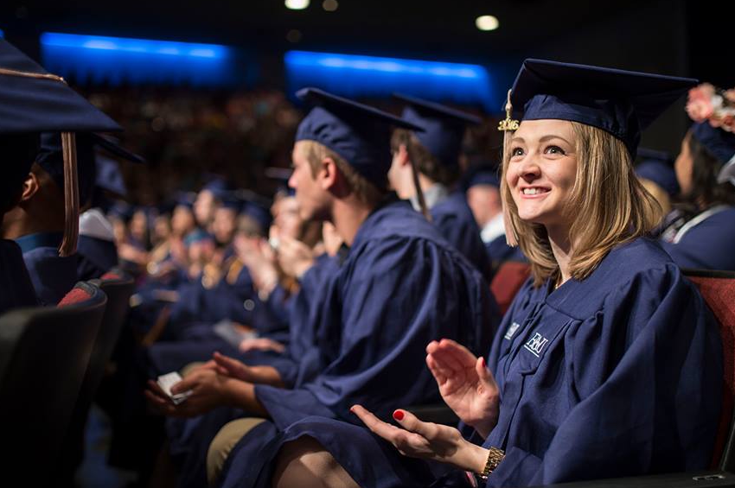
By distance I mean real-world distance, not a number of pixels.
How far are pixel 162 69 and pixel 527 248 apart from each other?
9608 millimetres

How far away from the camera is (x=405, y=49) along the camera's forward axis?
11.2m

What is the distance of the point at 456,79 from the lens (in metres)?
11.8

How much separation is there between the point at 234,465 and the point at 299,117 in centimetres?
862

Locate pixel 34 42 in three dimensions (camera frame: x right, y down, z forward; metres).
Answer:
(-3.95, -2.39, 8.92)

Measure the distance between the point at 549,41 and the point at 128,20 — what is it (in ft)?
18.0

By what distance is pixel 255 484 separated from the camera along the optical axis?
2.01m

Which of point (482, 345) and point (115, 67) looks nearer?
point (482, 345)

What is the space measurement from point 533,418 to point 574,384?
13 cm

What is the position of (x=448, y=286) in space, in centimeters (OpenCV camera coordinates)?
(27, 14, 248)

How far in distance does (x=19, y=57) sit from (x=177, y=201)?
7979mm

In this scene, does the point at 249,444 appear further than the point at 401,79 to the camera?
No

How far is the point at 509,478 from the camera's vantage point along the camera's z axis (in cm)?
158

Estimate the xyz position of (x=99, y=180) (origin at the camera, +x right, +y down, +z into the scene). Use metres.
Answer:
(-1.45, -0.35, 4.07)

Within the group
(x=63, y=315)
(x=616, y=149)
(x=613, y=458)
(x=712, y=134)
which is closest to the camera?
(x=63, y=315)

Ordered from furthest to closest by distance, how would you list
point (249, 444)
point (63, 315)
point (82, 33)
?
point (82, 33), point (249, 444), point (63, 315)

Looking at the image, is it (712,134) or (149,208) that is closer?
(712,134)

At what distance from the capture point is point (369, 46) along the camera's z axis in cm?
1094

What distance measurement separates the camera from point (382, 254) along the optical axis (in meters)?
2.52

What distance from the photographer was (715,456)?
1.56 metres

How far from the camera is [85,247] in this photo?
3285 millimetres

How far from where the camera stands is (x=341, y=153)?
2.83 metres

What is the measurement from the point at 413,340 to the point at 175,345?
2058mm
